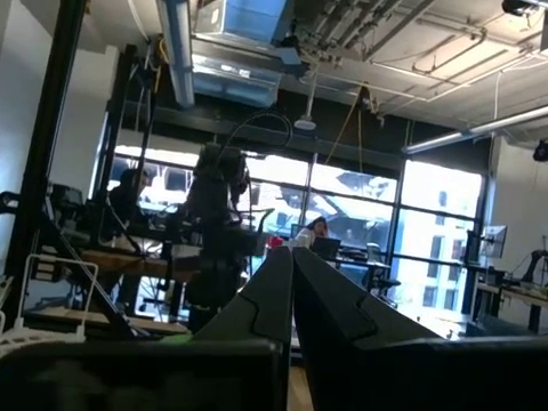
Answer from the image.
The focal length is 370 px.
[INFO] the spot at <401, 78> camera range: 13 feet.
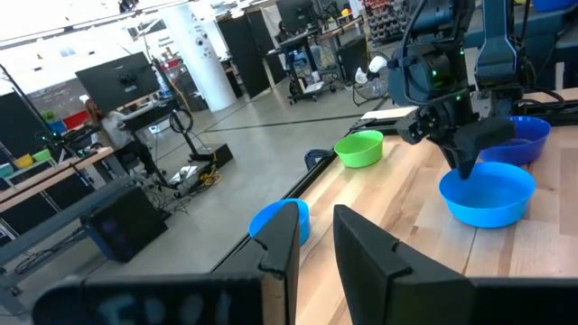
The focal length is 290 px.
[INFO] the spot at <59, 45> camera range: 13 feet.
